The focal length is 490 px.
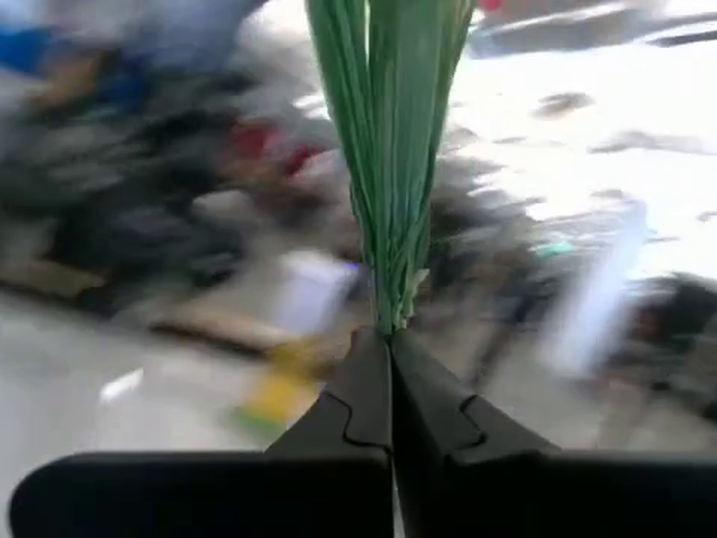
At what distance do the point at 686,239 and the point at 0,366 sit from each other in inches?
112.25

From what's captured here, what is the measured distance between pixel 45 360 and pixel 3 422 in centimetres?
13.1

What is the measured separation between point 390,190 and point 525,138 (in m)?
2.802

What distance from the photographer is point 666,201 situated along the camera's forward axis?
2.515 meters

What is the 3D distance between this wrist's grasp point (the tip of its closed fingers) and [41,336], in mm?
658

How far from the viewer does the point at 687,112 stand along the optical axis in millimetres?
2430

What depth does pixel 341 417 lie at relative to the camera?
6.7cm

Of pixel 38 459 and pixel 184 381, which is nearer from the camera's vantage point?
pixel 38 459

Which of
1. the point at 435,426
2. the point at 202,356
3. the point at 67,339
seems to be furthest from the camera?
the point at 202,356

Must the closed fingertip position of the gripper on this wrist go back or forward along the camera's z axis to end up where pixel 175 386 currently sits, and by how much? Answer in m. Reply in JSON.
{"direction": "forward", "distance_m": 0.541}

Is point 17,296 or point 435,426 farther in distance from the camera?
point 17,296

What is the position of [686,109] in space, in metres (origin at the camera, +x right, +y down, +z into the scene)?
(1.621, -0.787, 2.438)

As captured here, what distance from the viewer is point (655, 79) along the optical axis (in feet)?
8.044

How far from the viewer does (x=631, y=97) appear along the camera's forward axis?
2.511 metres

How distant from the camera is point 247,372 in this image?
0.791 m

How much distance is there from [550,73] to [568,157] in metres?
0.454

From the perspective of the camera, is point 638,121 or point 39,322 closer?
point 39,322

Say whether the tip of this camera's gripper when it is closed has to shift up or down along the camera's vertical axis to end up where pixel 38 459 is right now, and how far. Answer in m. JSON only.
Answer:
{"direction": "down", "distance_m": 0.154}

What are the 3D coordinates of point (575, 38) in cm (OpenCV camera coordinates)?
(111.9, -119.0, 252.6)

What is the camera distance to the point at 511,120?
2678mm

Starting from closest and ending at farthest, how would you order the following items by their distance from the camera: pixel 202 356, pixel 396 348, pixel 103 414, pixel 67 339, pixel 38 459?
pixel 396 348, pixel 38 459, pixel 103 414, pixel 67 339, pixel 202 356

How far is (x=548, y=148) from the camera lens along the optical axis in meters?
2.640

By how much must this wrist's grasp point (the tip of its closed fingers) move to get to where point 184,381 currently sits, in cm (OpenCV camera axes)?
(-25.1, 13.9, 56.0)

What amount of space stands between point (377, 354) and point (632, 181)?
289.0 cm

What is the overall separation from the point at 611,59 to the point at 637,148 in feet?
1.549

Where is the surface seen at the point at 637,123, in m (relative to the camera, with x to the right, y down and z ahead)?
(1.431, -0.749, 2.529)

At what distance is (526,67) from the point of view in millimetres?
2629
